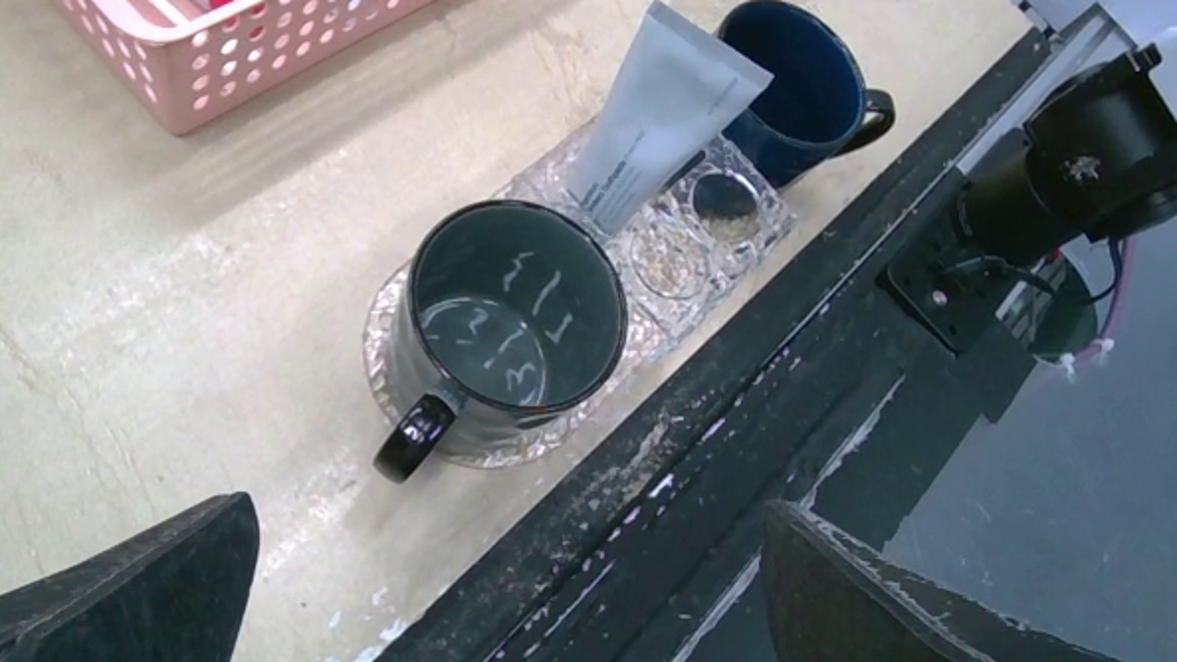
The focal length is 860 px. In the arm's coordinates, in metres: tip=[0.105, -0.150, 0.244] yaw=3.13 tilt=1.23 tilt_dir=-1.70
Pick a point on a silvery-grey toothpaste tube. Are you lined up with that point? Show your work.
Silvery-grey toothpaste tube: pixel (692, 82)
Going straight down, the gripper lands at: (350, 626)
Gap right in the picture ≈ 0.088 m
Gap up in the picture ≈ 0.179 m
Picture right, in the arm's axes = (cos(yaw), sin(yaw)) = (cos(3.13), sin(3.13)) = (-1.000, 0.012)
Picture up, in the arm's axes = (-sin(yaw), cos(yaw)) = (-0.012, -1.000)
Move = gap right * picture right + gap up * picture up = 0.088 * (-1.000, 0.012) + 0.179 * (-0.012, -1.000) = (-0.090, -0.178) m
Target = tip + move = (0.105, -0.150) + (-0.090, -0.178) = (0.015, -0.328) m
Length of the move = sqrt((-0.090)^2 + (-0.178)^2) = 0.199 m
Lined up (within 0.02 m)? 0.199 >= 0.02, so no
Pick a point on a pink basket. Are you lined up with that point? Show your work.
Pink basket: pixel (201, 66)
Going straight down, the gripper lands at: (350, 626)
Gap right in the picture ≈ -0.089 m
Gap up in the picture ≈ 0.226 m
Picture right, in the arm's axes = (cos(yaw), sin(yaw)) = (cos(3.13), sin(3.13)) = (-1.000, 0.012)
Picture up, in the arm's axes = (-sin(yaw), cos(yaw)) = (-0.012, -1.000)
Move = gap right * picture right + gap up * picture up = -0.089 * (-1.000, 0.012) + 0.226 * (-0.012, -1.000) = (0.086, -0.227) m
Target = tip + move = (0.105, -0.150) + (0.086, -0.227) = (0.191, -0.377) m
Length of the move = sqrt(0.086^2 + (-0.227)^2) = 0.243 m
Lined up (within 0.02 m)? 0.243 >= 0.02, so no
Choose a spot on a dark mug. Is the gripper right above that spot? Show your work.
Dark mug: pixel (819, 115)
Going straight down, the gripper lands at: (350, 626)
Gap right in the picture ≈ 0.225 m
Gap up in the picture ≈ 0.274 m
Picture right, in the arm's axes = (cos(yaw), sin(yaw)) = (cos(3.13), sin(3.13)) = (-1.000, 0.012)
Picture up, in the arm's axes = (-sin(yaw), cos(yaw)) = (-0.012, -1.000)
Move = gap right * picture right + gap up * picture up = 0.225 * (-1.000, 0.012) + 0.274 * (-0.012, -1.000) = (-0.228, -0.271) m
Target = tip + move = (0.105, -0.150) + (-0.228, -0.271) = (-0.123, -0.421) m
Length of the move = sqrt((-0.228)^2 + (-0.271)^2) = 0.354 m
Lined up (within 0.02 m)? 0.354 >= 0.02, so no
